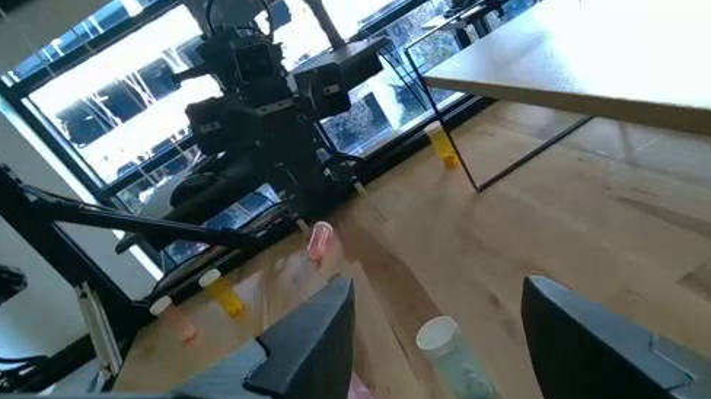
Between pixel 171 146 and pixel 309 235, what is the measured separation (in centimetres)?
320.9

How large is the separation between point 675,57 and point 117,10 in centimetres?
379.4

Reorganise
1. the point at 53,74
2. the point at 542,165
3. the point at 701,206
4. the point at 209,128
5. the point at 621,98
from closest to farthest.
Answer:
the point at 621,98 < the point at 701,206 < the point at 542,165 < the point at 209,128 < the point at 53,74

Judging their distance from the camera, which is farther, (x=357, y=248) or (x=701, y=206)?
(x=357, y=248)

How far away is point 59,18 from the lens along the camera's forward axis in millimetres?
3321

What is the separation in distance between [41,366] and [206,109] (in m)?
0.55

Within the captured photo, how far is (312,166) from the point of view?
749mm

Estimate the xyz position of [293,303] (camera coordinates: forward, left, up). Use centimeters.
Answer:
(55.4, 7.0, -12.1)

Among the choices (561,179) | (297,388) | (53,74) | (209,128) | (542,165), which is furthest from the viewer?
(53,74)

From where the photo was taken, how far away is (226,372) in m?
0.07

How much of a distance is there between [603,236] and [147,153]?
3699 mm

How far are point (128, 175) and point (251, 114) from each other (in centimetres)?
343.0

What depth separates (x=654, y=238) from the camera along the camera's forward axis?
13.00 inches

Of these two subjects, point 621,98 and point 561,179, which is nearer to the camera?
point 621,98

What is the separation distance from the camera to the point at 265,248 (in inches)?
30.20

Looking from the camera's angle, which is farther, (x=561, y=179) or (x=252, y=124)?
(x=252, y=124)

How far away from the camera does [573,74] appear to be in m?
0.26

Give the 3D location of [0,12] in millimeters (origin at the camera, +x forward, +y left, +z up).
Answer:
(3259, 2243, 1186)

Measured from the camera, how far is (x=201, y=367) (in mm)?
542

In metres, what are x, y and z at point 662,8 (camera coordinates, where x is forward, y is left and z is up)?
(0.284, -0.195, 0.122)

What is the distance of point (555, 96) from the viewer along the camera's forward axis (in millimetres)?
260

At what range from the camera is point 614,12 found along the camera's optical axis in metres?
0.33

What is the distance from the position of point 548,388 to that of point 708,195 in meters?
0.34
